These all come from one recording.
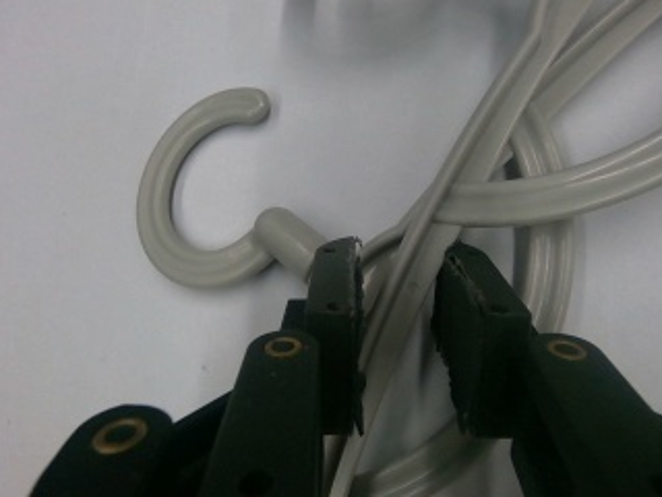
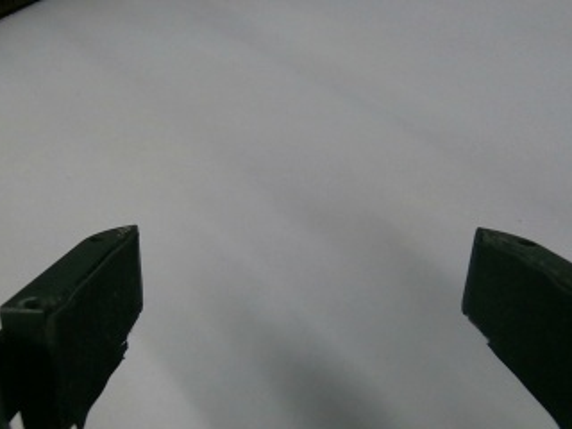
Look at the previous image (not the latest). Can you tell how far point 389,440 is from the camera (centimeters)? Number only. 9.6
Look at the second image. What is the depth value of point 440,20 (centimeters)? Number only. 26.7
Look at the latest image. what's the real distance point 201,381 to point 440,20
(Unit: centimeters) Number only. 26.6
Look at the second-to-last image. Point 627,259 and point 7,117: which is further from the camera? point 7,117
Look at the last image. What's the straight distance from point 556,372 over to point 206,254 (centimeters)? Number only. 13.5
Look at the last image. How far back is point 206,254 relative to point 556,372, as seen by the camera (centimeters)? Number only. 10.4
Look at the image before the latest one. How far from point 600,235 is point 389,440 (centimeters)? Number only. 6.9
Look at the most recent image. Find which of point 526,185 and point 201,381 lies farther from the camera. point 526,185
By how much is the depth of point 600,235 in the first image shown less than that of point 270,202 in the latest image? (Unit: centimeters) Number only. 8.7
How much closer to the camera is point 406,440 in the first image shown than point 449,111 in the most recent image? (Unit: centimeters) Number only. 12.3
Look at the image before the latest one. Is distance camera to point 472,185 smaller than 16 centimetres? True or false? True
